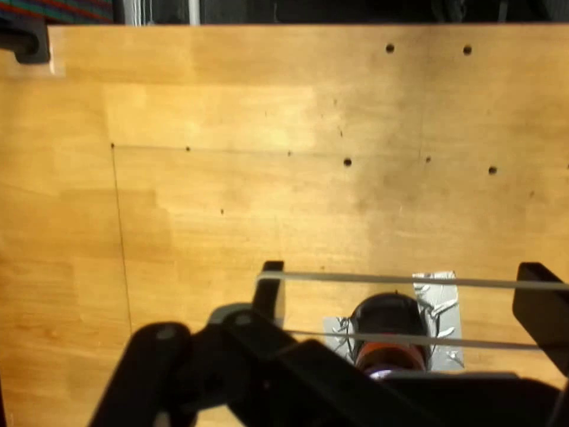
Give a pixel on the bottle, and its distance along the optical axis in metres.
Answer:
(390, 356), 0.420 metres

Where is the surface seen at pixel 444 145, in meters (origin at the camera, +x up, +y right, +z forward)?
(0.074, 0.174, 0.460)

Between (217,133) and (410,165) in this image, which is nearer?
(410,165)

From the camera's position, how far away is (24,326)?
67.1cm

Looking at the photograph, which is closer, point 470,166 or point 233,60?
point 470,166

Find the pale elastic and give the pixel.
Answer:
(352, 277)

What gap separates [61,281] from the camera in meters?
0.639

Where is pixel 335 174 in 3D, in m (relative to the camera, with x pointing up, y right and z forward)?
(0.045, 0.060, 0.502)

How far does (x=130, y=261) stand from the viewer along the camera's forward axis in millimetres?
603

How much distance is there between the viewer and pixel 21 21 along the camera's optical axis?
21.75 inches

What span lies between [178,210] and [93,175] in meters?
0.123

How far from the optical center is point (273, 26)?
1.584 ft

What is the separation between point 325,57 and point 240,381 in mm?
428

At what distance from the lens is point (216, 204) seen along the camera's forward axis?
1.818 feet

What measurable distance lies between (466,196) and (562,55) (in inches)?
6.50

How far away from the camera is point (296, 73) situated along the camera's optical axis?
487 mm

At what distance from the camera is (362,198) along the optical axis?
0.501 meters

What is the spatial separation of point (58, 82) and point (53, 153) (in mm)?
93
